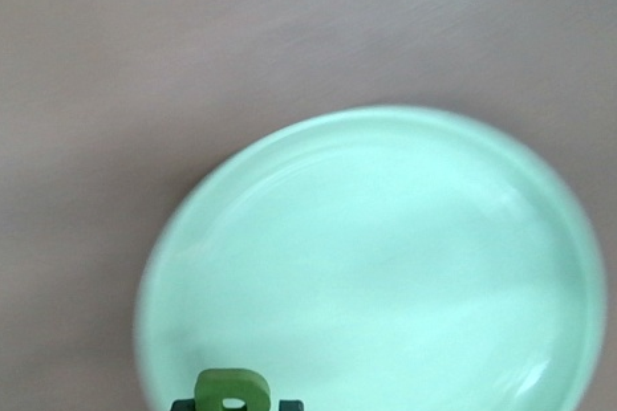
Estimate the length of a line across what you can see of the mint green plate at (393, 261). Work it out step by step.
True size ≈ 19.4 cm
Edges: (167, 225), (598, 353)
Size in pixels = sqrt((598 - 167)^2 + (353 - 225)^2) = 450 px
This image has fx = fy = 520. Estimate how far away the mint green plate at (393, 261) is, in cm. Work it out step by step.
Distance = focal length * true size / size in pixels = 520 * 19.4 / 450 = 22.4 cm
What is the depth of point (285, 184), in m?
0.224
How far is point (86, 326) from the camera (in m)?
0.247
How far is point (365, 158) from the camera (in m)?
0.221
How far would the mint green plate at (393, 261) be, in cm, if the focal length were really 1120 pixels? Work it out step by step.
Distance = focal length * true size / size in pixels = 1120 * 19.4 / 450 = 48.3 cm
